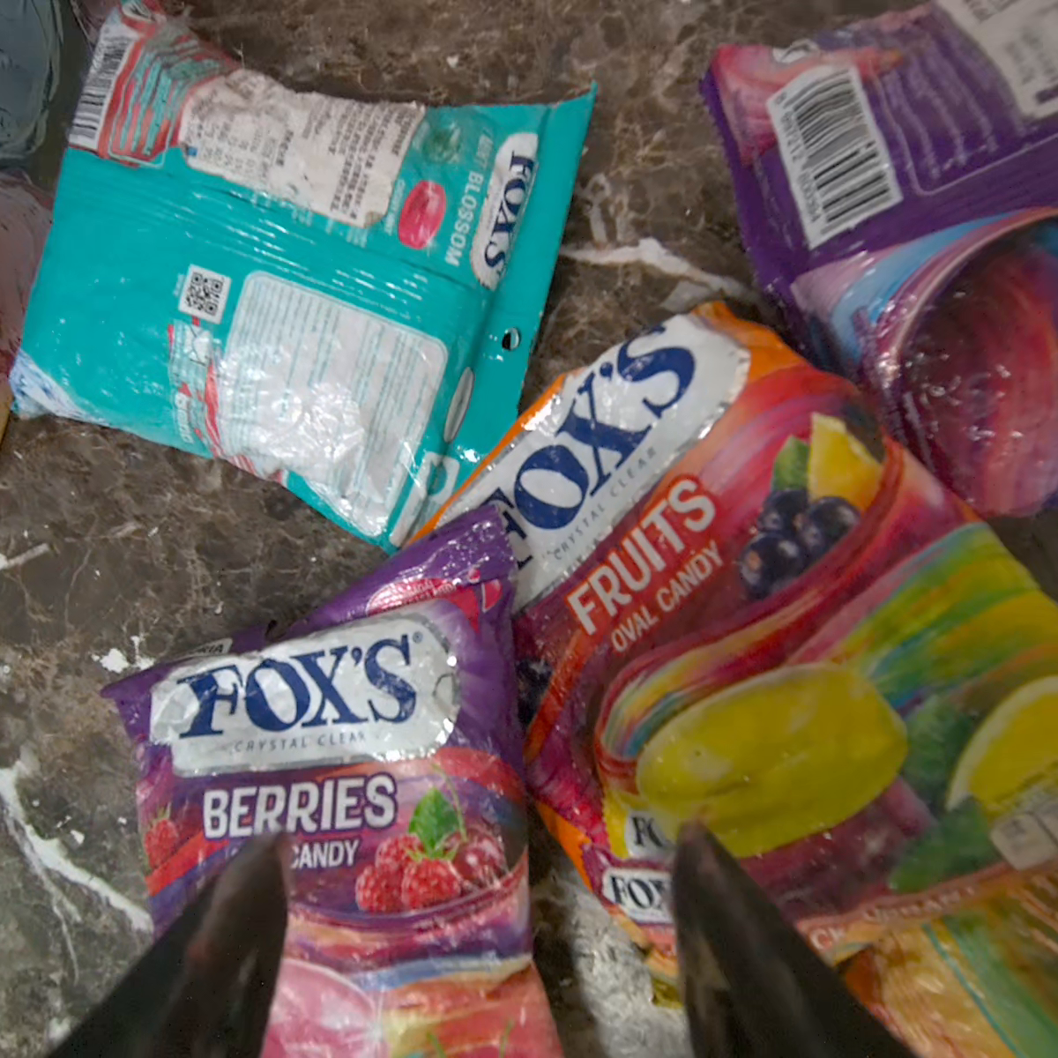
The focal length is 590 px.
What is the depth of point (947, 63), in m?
0.125
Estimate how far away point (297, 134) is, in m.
0.161
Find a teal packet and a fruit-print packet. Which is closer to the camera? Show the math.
Teal packet: at (288, 306), depth ≈ 16.3 cm
Fruit-print packet: at (800, 663), depth ≈ 11.6 cm
Comparison: 11.6 < 16.3
Closer: fruit-print packet
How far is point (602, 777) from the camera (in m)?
0.137
